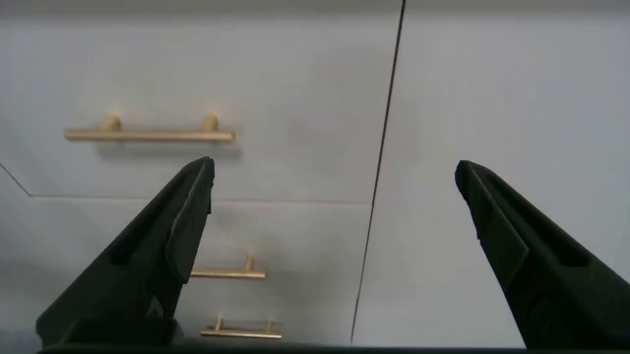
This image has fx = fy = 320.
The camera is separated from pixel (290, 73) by 26cm.
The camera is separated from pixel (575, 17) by 22cm.
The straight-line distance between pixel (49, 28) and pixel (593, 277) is 32cm.
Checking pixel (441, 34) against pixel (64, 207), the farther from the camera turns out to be pixel (64, 207).
